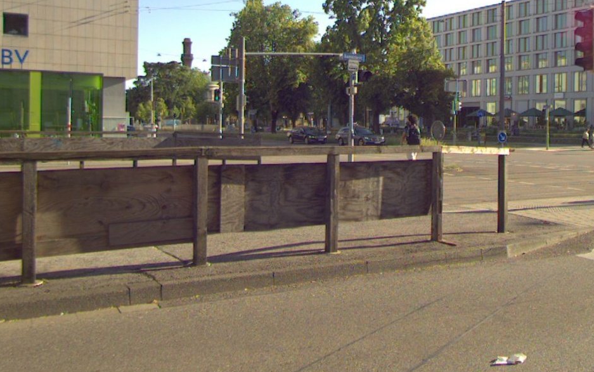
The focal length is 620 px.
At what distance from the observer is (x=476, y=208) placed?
9964mm

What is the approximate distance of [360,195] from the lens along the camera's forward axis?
680 centimetres

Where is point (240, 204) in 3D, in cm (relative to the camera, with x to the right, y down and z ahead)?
(-54, 17, 611)

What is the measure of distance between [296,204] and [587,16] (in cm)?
739

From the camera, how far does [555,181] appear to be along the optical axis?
15280 mm

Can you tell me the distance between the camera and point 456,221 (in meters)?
8.56

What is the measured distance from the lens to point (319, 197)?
6.52 metres

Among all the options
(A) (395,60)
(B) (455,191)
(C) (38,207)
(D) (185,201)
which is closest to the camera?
(C) (38,207)

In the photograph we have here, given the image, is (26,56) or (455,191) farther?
(26,56)

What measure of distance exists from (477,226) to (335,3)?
58.7 meters

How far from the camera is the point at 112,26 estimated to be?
3833 cm

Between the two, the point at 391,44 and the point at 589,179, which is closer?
the point at 589,179

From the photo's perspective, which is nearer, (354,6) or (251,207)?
(251,207)

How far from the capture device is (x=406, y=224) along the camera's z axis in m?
8.28

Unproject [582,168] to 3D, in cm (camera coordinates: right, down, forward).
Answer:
(907, -53, 1941)

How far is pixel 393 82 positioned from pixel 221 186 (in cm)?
5653

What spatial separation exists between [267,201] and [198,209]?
29.1 inches

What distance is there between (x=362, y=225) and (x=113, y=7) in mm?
34307

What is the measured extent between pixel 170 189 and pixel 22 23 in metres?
39.4

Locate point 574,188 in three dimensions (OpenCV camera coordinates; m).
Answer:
(6.04, 0.07, 13.35)

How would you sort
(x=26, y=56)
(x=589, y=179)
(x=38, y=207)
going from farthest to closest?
(x=26, y=56), (x=589, y=179), (x=38, y=207)

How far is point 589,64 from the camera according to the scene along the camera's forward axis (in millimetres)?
10873

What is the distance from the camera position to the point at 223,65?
34832 mm
